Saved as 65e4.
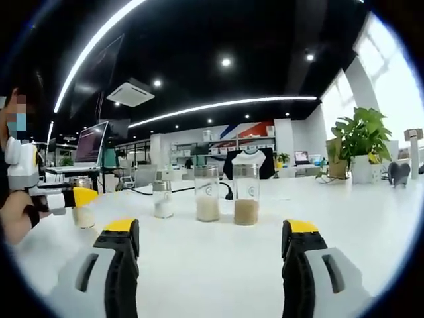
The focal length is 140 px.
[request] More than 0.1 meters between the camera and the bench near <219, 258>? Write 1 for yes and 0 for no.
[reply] 1
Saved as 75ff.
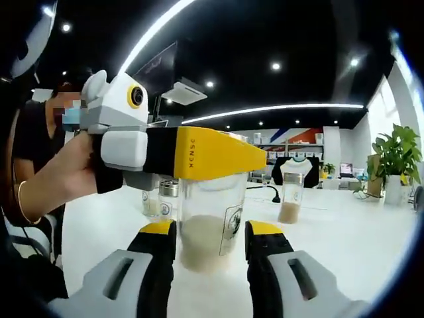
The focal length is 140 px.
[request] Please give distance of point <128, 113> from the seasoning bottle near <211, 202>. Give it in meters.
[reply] ~0.12 meters
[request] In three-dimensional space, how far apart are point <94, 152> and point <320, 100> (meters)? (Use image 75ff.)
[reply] ~4.60 meters
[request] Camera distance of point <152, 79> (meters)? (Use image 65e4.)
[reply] ~2.56 meters
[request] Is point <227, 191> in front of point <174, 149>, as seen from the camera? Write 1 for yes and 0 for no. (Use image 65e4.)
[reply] 1
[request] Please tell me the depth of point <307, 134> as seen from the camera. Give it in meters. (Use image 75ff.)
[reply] ~4.17 meters
